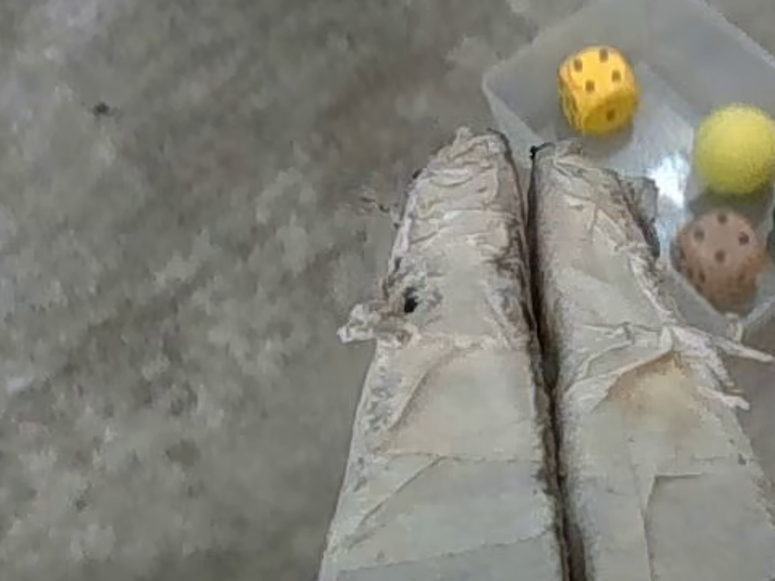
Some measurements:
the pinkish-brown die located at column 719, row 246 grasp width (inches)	2.4
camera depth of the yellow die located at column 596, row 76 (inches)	31.4
